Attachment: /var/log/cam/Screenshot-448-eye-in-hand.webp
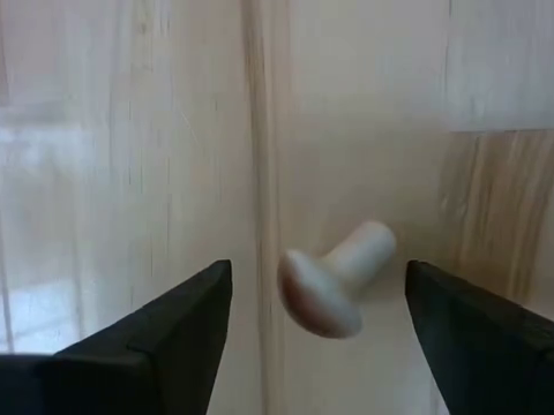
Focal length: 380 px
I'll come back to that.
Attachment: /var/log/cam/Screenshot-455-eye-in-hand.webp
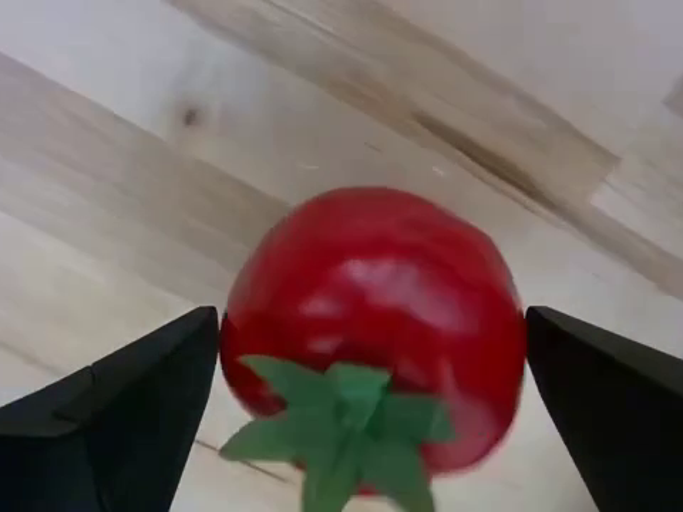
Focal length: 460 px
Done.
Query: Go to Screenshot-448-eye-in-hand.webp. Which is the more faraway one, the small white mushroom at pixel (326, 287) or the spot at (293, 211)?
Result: The spot at (293, 211)
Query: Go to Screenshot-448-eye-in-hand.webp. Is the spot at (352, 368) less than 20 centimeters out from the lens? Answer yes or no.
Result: Yes
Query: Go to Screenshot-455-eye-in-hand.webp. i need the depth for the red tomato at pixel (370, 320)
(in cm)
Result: 8.5 centimeters
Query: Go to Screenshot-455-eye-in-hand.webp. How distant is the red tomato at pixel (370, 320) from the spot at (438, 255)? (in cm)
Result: 1.8 centimeters
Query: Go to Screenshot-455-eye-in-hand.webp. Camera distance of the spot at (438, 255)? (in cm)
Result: 8.8 centimeters
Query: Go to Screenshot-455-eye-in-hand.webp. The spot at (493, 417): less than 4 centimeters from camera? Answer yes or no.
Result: No
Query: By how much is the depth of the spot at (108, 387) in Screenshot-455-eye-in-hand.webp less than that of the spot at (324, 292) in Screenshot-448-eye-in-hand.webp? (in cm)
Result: 2.8 centimeters
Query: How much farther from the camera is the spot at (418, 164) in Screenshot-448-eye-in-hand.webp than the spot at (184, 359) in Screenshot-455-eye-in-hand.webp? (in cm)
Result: 2.1 centimeters
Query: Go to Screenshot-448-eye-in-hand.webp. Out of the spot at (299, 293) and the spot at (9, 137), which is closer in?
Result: The spot at (299, 293)
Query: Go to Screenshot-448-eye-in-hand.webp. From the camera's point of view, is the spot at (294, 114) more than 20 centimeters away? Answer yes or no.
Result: No
